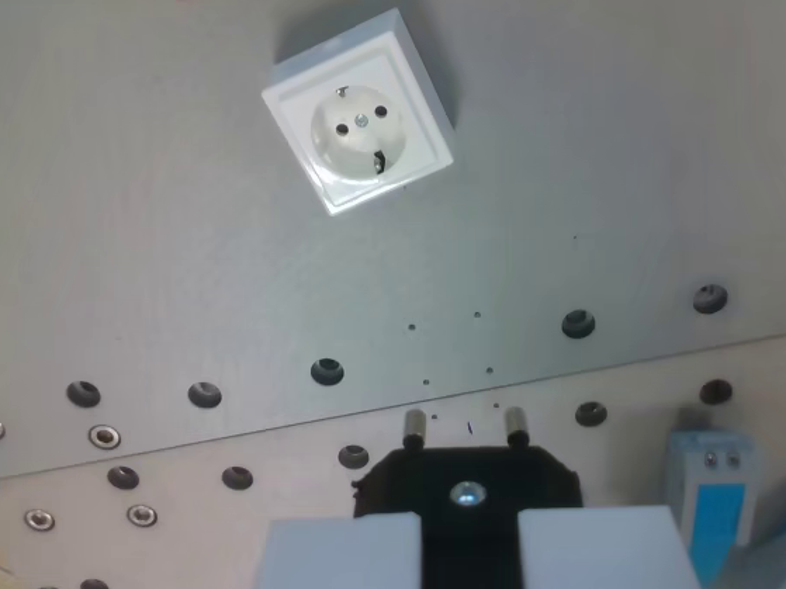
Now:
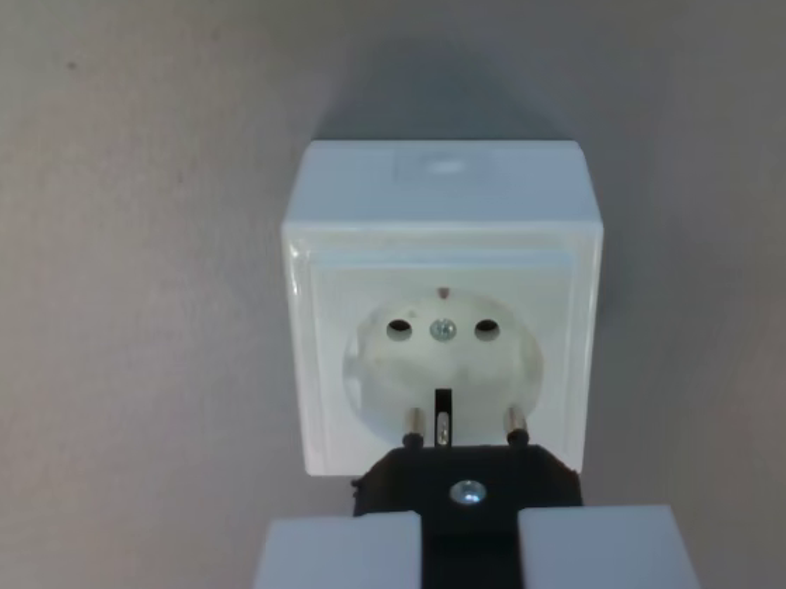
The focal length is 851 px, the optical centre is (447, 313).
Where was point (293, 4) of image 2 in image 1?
[238, 3]
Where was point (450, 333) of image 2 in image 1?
[365, 122]
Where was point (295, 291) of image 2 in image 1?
[279, 120]
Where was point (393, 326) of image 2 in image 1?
[339, 130]
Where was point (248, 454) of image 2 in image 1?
[320, 253]
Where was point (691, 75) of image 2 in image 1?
out of view
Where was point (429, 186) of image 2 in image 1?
[323, 53]
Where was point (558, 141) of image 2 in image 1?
[388, 11]
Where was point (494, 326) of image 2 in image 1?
[385, 110]
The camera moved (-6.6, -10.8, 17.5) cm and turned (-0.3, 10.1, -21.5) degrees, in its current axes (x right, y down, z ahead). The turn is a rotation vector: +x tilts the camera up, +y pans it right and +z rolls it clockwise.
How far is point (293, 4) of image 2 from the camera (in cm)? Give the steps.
Same point in image 1: (238, 3)
Lens distortion: small
Corrected for the turn = (238, 3) rotated by (0.3, -10.1, 21.5) degrees = (213, -103)
Disparity in y = -103 - 4 = -107 px
Pixels from centre = -103 - 313 = -416 px
Depth = (focal length * move down - pixels from centre * move ahead) / disparity = (851 * (-10.8) - (-416) * 17.5) / (-107) = (-9190.8 - (-7280)) / (-107) = -1910.8 / (-107) = 17.9 cm
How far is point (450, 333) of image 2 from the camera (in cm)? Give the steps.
Same point in image 1: (365, 122)
Lens distortion: small
Corrected for the turn = (365, 122) rotated by (0.3, -10.1, 21.5) degrees = (293, 67)
Disparity in y = 67 - 333 = -266 px
Pixels from centre = 67 - 313 = -246 px
Depth = (focal length * move down - pixels from centre * move ahead) / disparity = (851 * (-10.8) - (-246) * 17.5) / (-266) = (-9190.8 - (-4305)) / (-266) = -4885.8 / (-266) = 18.4 cm
